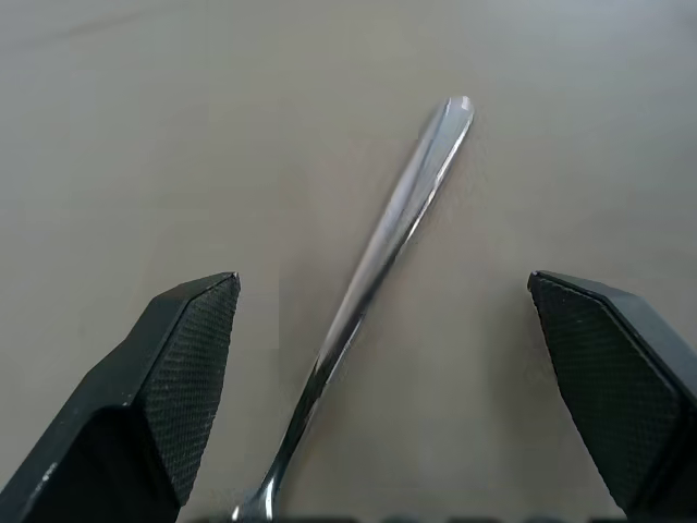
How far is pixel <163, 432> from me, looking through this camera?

around 6.3 cm

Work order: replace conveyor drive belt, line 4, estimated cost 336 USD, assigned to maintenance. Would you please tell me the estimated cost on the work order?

336 USD

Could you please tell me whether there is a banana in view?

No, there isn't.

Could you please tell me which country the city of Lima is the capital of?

Lima is the capital of Peru.

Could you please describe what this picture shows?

A shiny metal utensil, with only its handle clearly in view, lies on a plain greyish-beige surface between two black gripper fingers.

